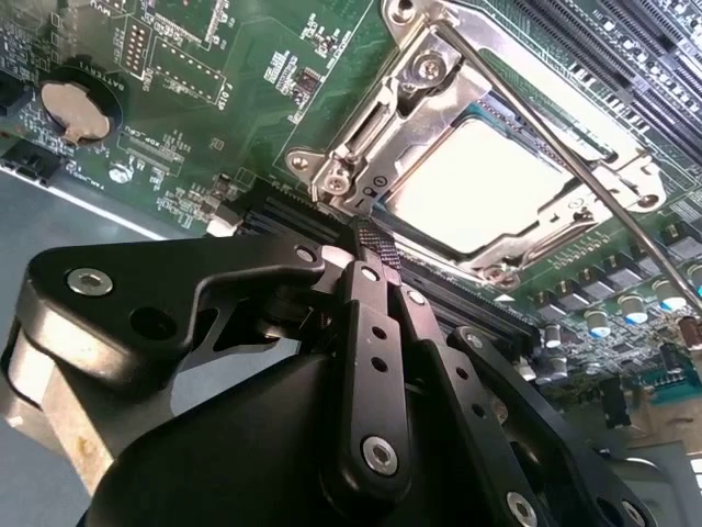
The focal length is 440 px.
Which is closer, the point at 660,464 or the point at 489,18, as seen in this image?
the point at 489,18

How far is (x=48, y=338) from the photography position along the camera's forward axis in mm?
65

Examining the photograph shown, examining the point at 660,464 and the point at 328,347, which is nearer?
the point at 328,347

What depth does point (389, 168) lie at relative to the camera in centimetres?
12.9

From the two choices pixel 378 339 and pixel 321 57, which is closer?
pixel 378 339

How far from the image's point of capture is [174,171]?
0.15m

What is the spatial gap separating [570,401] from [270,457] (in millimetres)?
234

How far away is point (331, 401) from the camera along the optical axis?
7.5 cm

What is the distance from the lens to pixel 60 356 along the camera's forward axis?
0.07 meters

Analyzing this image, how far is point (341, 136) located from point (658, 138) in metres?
0.09

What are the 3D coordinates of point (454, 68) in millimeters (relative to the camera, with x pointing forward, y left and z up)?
(105, -25, 47)

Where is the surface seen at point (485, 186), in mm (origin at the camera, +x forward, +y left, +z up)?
(129, -40, 23)

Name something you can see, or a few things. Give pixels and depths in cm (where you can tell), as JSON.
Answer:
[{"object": "thin metal locking lever", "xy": [592, 182]}, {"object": "cpu cover", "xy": [380, 132], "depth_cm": 12.2}]

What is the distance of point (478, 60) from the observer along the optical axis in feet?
0.34

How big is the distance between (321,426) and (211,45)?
0.10 metres

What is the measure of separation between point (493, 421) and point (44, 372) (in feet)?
0.26

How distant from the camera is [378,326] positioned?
0.312 ft

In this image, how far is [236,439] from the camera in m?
0.06
